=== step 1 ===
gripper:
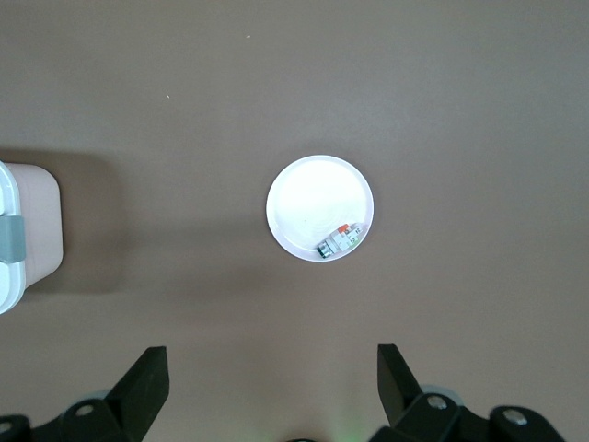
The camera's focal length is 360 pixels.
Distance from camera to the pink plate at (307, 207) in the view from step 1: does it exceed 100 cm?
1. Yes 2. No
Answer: 2
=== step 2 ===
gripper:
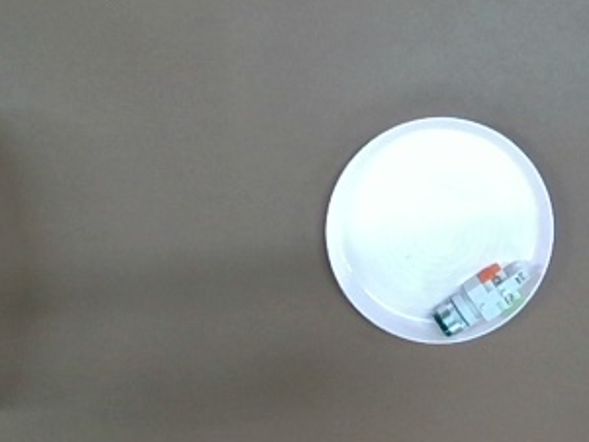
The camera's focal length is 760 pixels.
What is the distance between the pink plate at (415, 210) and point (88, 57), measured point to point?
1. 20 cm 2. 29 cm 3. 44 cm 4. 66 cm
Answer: 2
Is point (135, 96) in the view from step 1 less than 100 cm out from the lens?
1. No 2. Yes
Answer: 2
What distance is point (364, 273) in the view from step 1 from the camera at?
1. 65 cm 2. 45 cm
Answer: 1
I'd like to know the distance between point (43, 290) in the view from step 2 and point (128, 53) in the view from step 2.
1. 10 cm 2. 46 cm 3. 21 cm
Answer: 3
